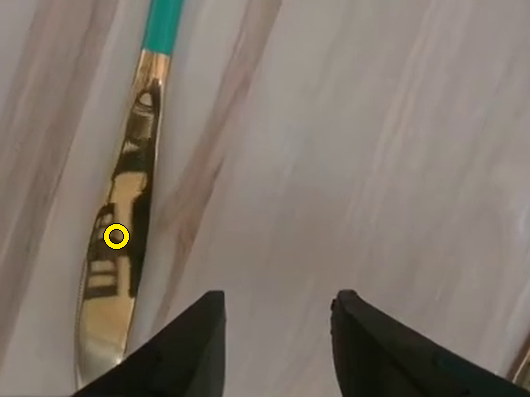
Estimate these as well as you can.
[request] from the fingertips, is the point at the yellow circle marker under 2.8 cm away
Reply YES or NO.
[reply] NO
